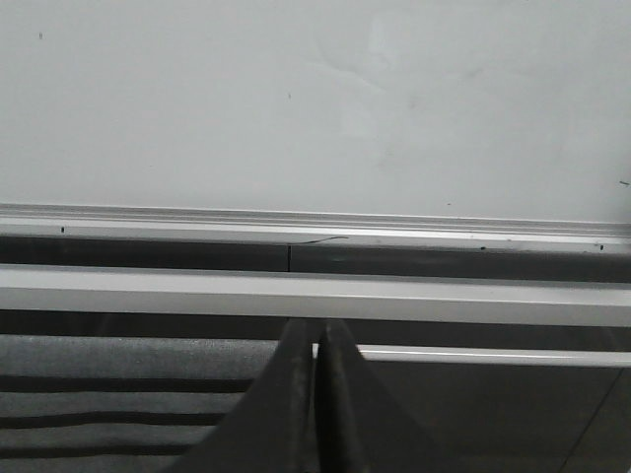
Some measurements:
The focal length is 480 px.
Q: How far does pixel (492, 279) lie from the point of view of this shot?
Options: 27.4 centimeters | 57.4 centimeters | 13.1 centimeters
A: 27.4 centimeters
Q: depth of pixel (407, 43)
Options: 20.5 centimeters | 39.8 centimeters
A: 20.5 centimeters
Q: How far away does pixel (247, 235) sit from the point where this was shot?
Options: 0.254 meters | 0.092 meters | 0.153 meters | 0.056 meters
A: 0.254 meters
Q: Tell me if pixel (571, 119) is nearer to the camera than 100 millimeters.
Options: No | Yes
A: No
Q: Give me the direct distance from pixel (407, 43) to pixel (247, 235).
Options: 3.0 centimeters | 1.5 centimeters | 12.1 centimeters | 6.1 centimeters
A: 12.1 centimeters
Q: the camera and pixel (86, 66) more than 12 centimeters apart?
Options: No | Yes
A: Yes
